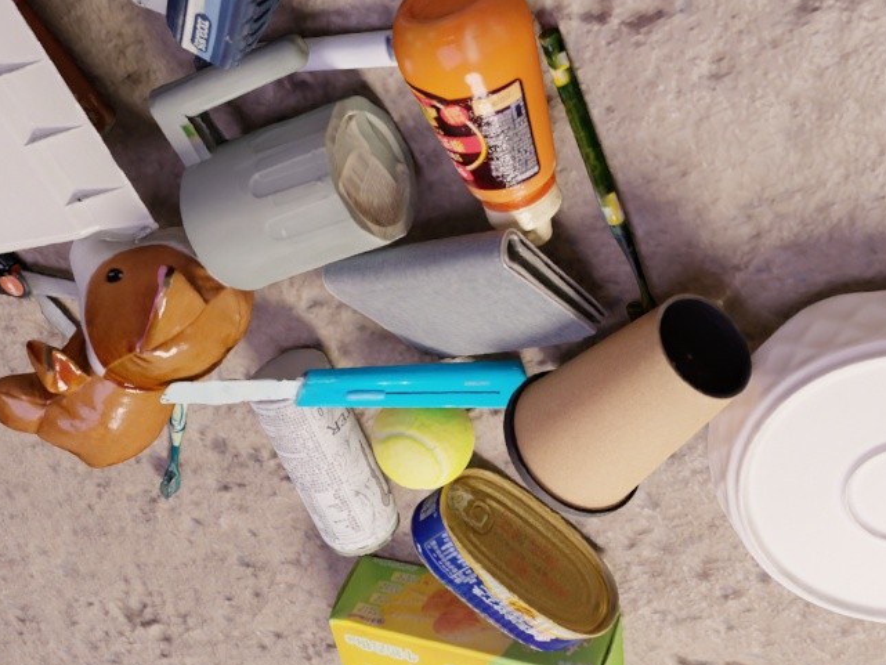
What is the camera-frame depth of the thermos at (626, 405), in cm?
69.6
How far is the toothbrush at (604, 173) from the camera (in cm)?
65.9
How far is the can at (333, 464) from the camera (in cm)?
85.8
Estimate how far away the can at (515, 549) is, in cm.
85.1
